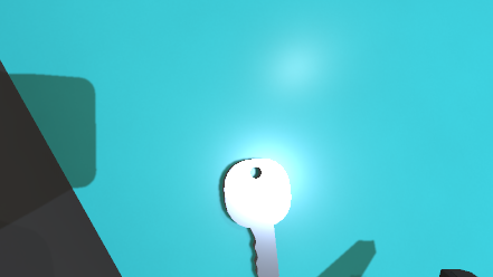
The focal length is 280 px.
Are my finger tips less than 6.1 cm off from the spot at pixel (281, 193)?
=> yes
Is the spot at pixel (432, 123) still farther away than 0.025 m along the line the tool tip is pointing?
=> yes
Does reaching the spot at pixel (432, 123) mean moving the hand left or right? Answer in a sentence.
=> In the photo, the spot at pixel (432, 123) is found to the right of the gripper.
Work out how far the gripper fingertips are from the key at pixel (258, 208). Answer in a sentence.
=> The key at pixel (258, 208) is located 22 mm from the end effector's fingertips.
